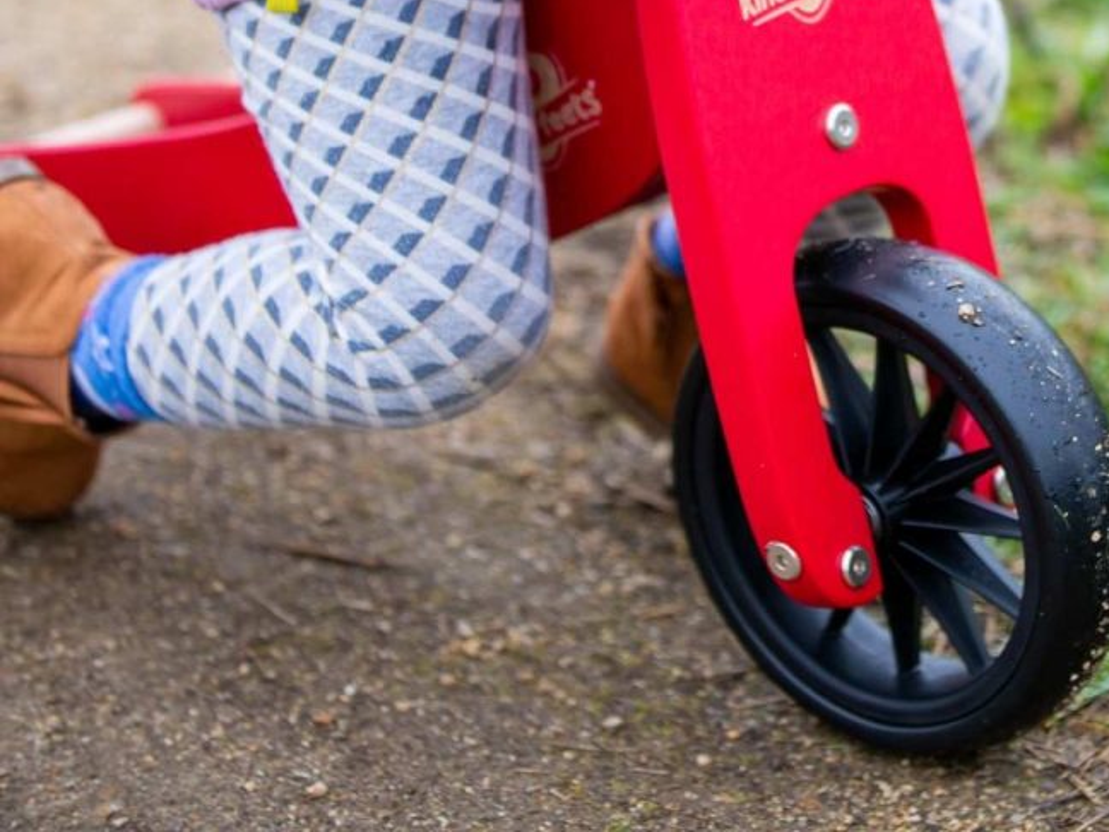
Seen from the camera, which is farther off, the brown suede shoe seen at <647, 334> or the black rubber tire?
Answer:
The brown suede shoe
What's the depth of the blue sock seen at <110, 353> in this frame?
Answer:
121.4 cm
